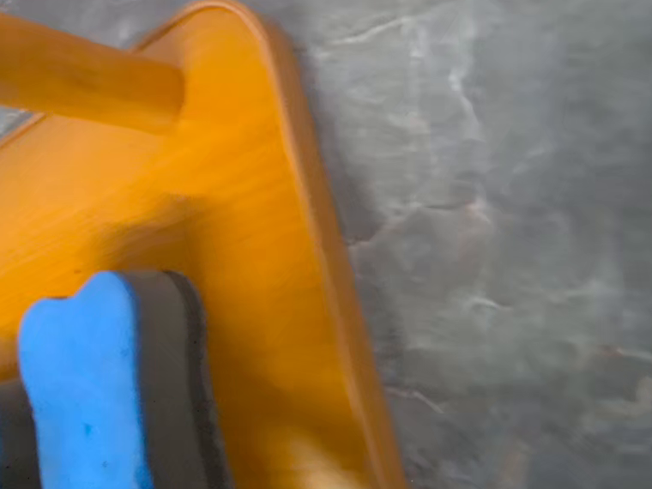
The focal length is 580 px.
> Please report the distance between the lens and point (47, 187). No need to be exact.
15 centimeters.
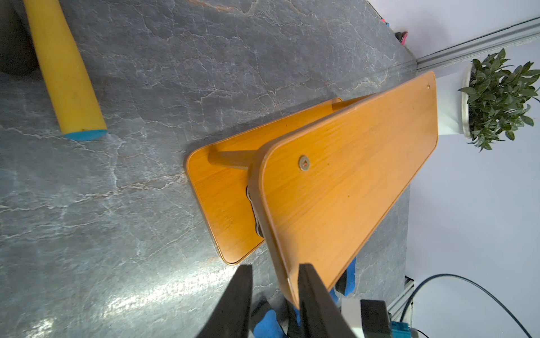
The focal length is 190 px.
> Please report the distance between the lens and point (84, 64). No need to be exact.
15 centimeters.
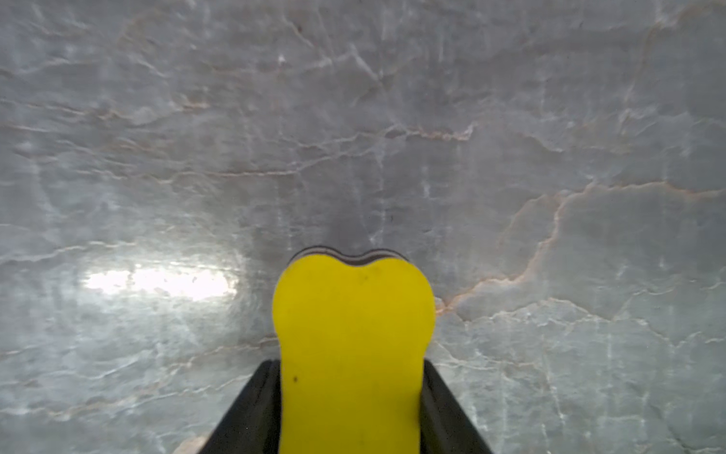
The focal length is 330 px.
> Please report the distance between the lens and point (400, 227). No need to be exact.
13 centimeters.
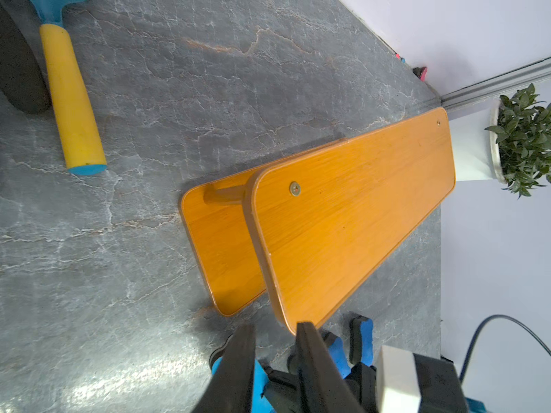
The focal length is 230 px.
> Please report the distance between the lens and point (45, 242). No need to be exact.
17 centimeters.
